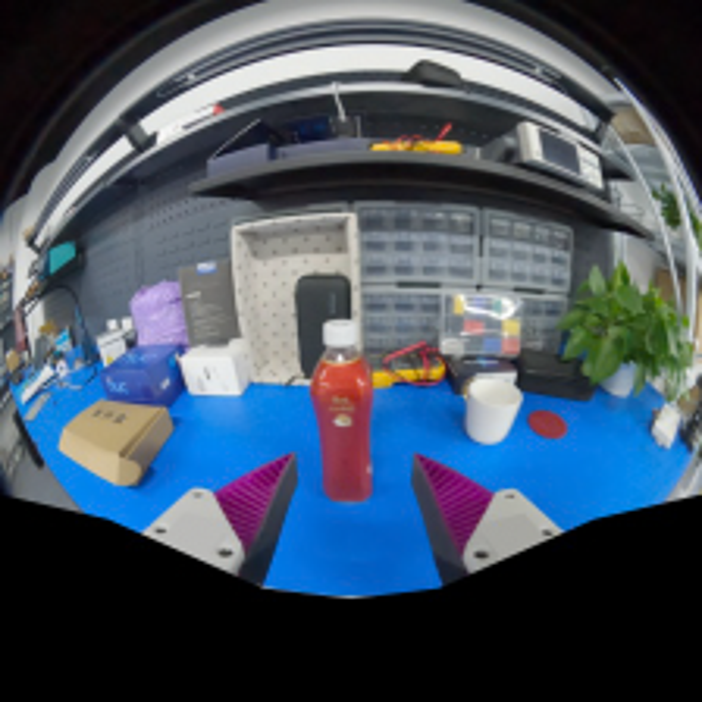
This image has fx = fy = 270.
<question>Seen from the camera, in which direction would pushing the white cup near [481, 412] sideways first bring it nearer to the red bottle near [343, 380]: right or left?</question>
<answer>left</answer>
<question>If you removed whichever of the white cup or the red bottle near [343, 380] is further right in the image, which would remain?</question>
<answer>the red bottle</answer>
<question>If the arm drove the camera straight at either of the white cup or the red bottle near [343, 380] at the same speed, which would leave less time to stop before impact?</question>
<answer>the red bottle</answer>
